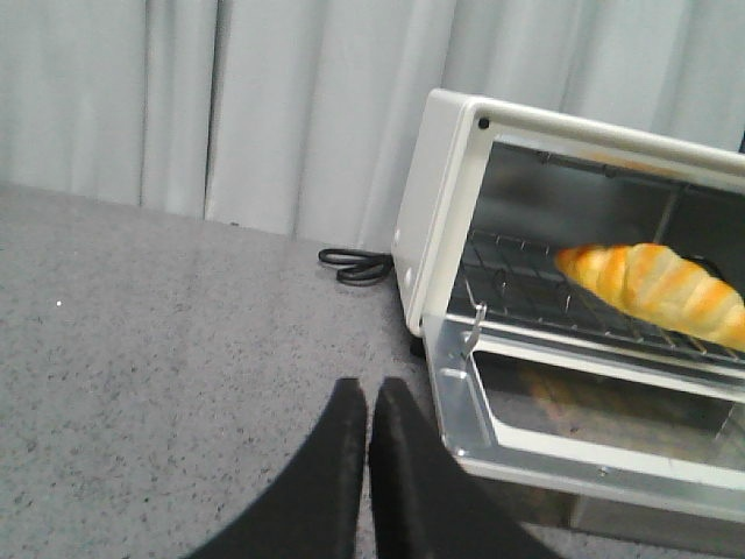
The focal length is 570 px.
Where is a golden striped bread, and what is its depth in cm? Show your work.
Location: (643, 280)
Opposite edges: (644, 319), (670, 249)
Span in the image = √((670 - 644)² + (319 - 249)²) = 75 px
Physical span ≈ 5.5 cm
Distance = focal length · physical span / span in the image = 570 · 5.5 / 75 = 41.8 cm
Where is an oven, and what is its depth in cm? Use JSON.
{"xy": [565, 395], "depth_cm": 44.2}
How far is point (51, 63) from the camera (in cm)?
61.1
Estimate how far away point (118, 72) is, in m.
0.617
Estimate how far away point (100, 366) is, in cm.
35.1
